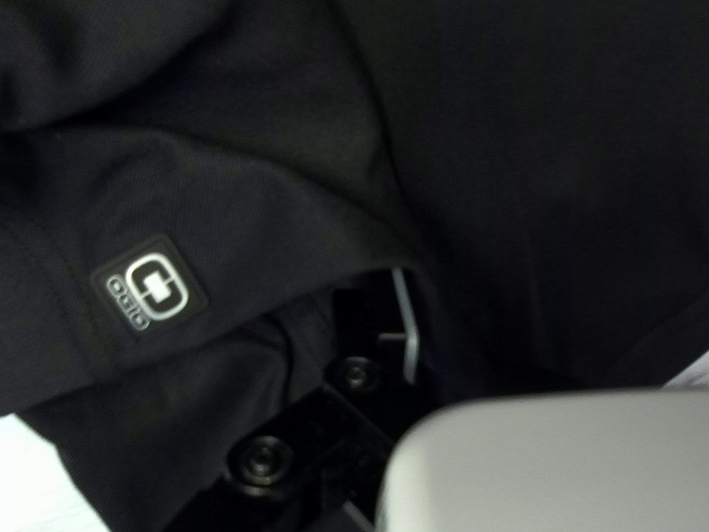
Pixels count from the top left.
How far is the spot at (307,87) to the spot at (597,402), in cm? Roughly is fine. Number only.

10

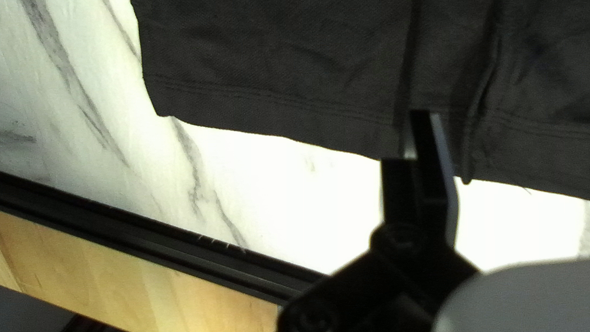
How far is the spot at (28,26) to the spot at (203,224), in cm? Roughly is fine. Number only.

13

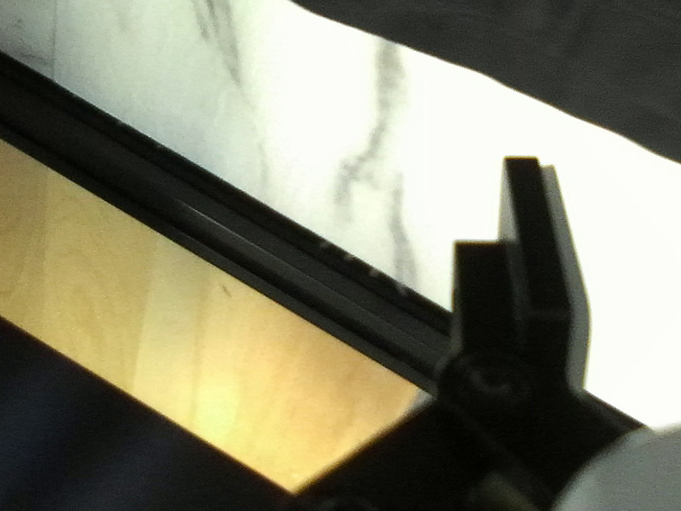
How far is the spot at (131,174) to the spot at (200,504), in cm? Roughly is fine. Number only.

40

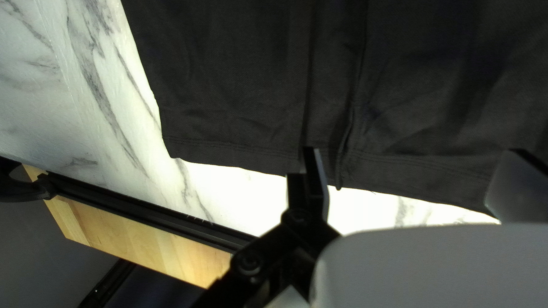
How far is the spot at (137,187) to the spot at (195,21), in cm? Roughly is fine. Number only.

20

